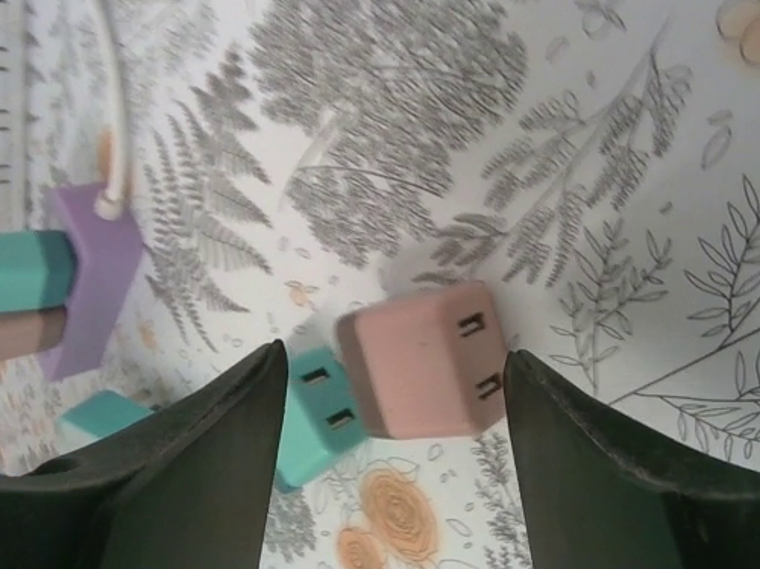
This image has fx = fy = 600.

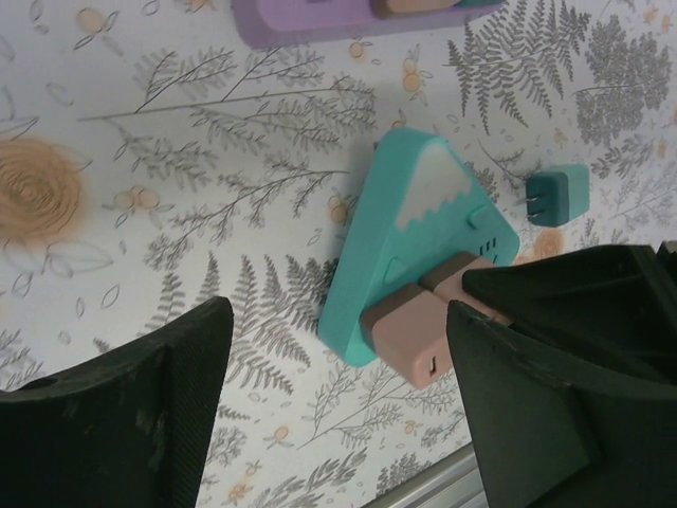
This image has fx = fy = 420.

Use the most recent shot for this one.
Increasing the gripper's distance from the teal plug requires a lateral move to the left.
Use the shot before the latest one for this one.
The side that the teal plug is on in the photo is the left.
